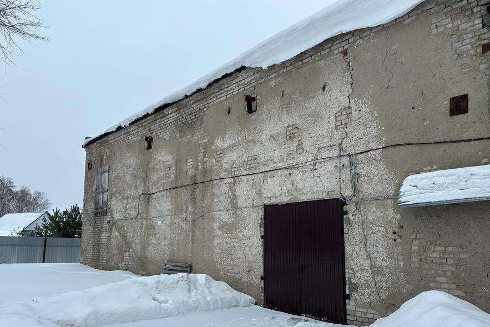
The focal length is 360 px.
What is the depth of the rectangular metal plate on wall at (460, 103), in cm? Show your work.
Endpoints: (458, 95), (458, 115)
True size ≈ 26.3 cm
Size in the image = 115 - 95 = 20 px
Depth = focal length × true size / size in the image = 360 × 26.3 / 20 = 473.4 cm
